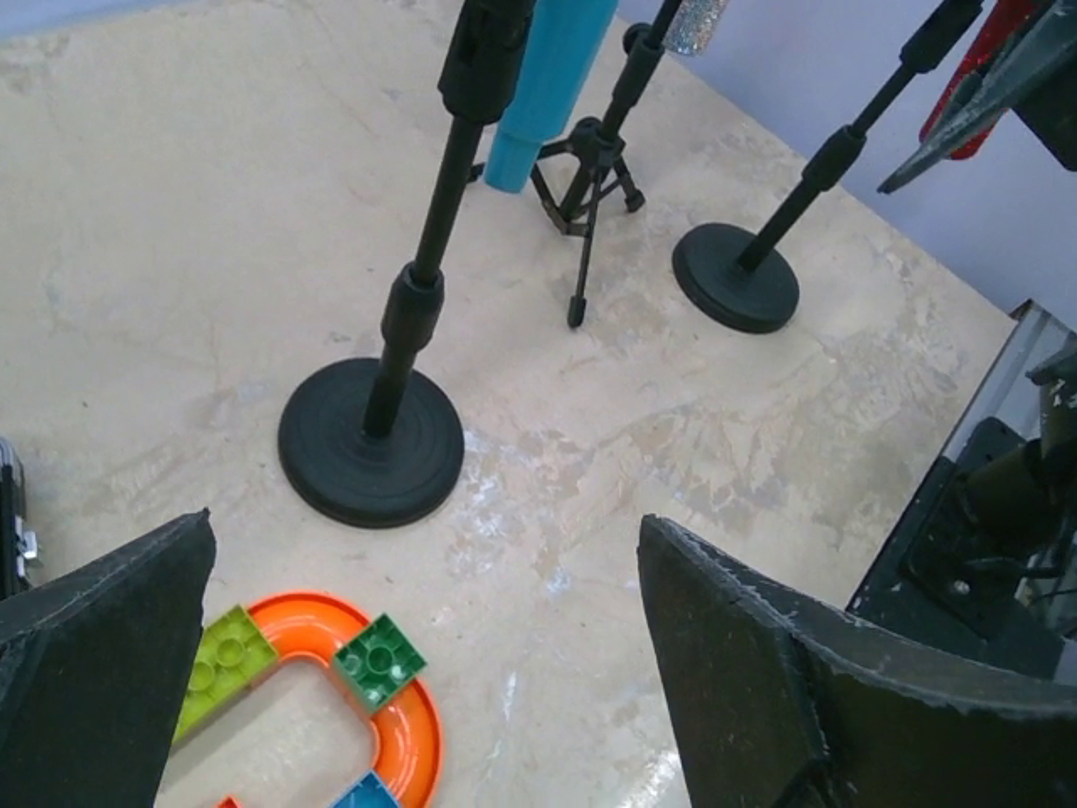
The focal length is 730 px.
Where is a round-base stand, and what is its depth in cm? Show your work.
Location: (376, 480)
Opposite edges: (281, 417), (460, 472)
Apparent span = sqrt((460 - 281)**2 + (472 - 417)**2) = 187 px
Actual span ~ 10.8 cm
Depth = focal length * actual span / apparent span = 730 * 10.8 / 187 = 42.2 cm
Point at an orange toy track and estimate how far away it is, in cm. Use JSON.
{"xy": [307, 621], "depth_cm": 35.8}
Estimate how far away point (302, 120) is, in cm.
57.3
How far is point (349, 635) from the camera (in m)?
0.362
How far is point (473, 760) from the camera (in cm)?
35.5
